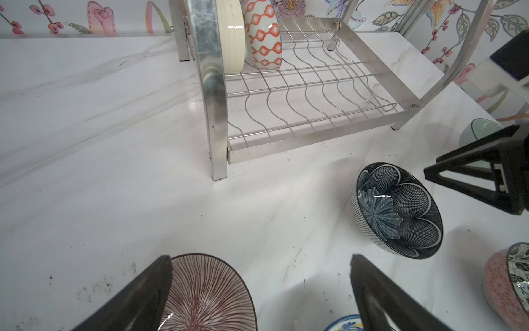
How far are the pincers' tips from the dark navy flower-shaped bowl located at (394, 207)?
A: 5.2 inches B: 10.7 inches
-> B: 10.7 inches
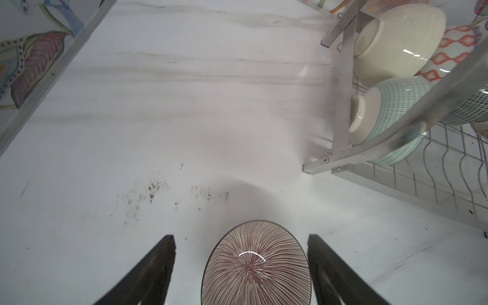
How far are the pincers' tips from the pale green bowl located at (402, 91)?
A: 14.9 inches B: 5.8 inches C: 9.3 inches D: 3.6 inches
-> C: 9.3 inches
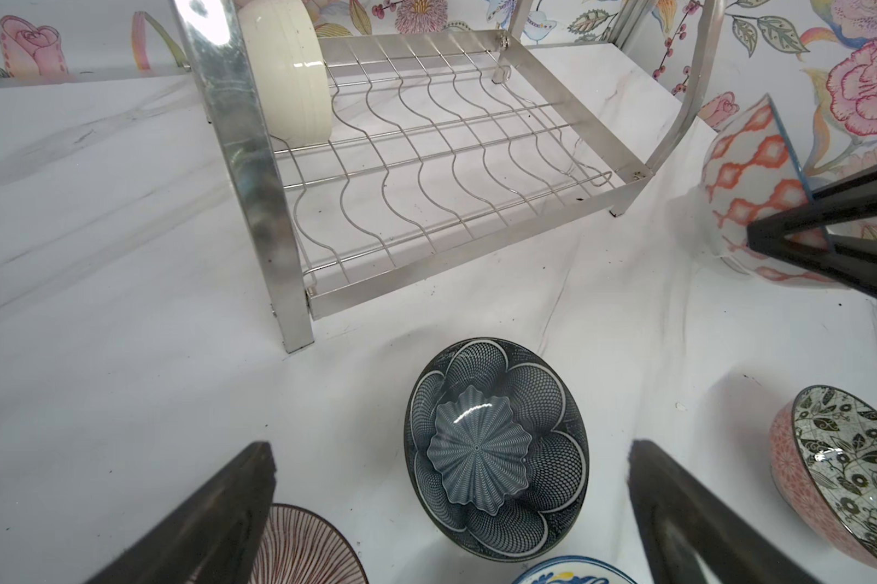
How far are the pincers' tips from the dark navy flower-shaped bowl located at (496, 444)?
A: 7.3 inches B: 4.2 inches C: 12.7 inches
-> A: 7.3 inches
